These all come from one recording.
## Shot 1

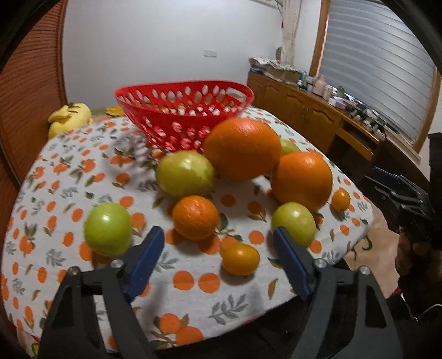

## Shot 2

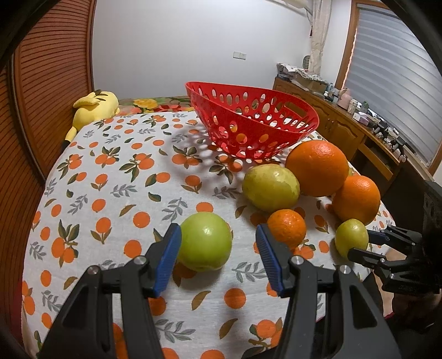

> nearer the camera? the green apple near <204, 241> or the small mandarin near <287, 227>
The green apple
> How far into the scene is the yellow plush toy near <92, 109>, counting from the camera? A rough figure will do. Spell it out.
Sixty-four centimetres
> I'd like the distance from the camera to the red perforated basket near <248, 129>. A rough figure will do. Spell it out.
Twenty centimetres
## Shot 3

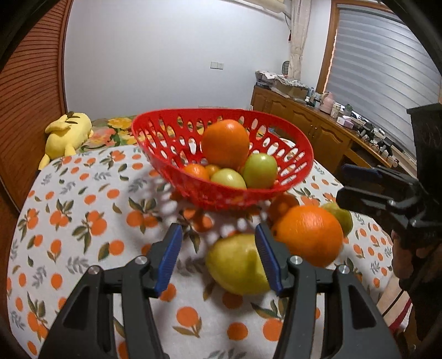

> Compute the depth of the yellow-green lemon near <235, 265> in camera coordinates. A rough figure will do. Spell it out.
Twelve centimetres
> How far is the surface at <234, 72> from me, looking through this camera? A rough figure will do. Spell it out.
One hundred eighty-eight centimetres
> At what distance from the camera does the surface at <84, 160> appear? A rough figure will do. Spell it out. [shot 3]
Twenty-six centimetres
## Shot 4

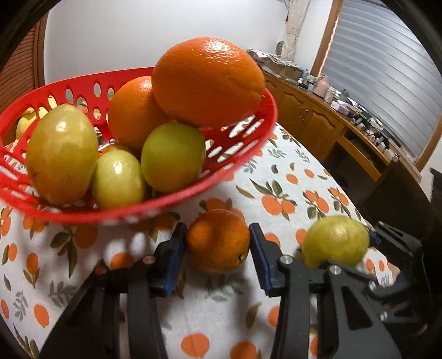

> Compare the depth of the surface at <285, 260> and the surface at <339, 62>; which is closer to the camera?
The surface at <285, 260>
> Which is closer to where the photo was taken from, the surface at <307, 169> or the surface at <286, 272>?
The surface at <286, 272>
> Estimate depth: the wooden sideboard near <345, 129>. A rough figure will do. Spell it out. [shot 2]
One hundred sixteen centimetres
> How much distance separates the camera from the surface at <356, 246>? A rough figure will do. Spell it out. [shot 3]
Twenty-one centimetres
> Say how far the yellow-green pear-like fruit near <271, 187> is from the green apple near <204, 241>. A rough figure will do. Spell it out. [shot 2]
Nine centimetres
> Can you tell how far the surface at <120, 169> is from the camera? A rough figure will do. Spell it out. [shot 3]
Twenty-seven centimetres
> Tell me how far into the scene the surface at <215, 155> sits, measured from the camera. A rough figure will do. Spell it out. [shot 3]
Twenty-six centimetres
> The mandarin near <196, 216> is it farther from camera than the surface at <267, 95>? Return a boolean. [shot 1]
False
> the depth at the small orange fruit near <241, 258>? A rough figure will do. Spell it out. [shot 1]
Fourteen centimetres
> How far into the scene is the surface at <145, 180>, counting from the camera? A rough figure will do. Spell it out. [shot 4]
Twelve centimetres
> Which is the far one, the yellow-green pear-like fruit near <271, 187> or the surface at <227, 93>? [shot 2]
The surface at <227, 93>
